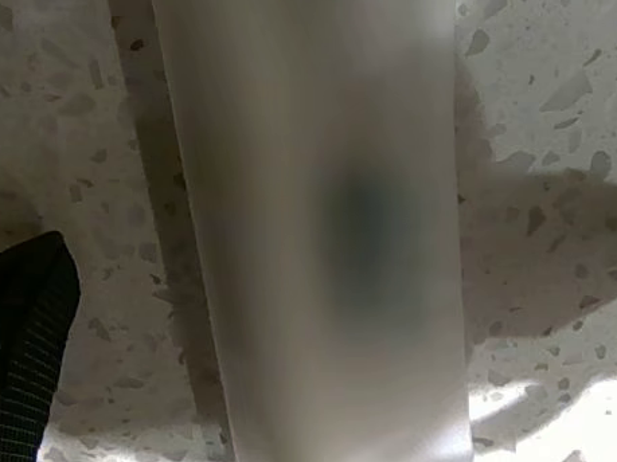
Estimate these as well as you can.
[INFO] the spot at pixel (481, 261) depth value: 13.3cm
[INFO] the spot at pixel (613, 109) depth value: 12.3cm
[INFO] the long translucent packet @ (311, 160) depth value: 12.4cm
